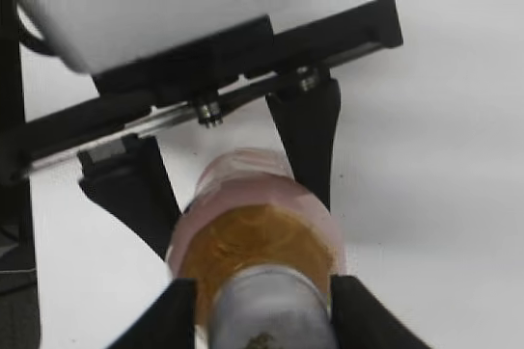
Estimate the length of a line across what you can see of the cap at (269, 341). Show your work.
Actual span ≈ 2.6 cm
Endpoints: (208, 341), (335, 341)
Span in the image = 335 - 208 = 127 px
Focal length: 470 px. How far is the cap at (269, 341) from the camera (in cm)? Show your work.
Distance = focal length * actual span / span in the image = 470 * 2.6 / 127 = 9.6 cm
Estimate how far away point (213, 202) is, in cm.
14.3
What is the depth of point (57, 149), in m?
0.169
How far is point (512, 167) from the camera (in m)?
0.328
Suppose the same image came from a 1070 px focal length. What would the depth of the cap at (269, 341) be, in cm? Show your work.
Distance = focal length * actual span / span in the image = 1070 * 2.6 / 127 = 21.9 cm
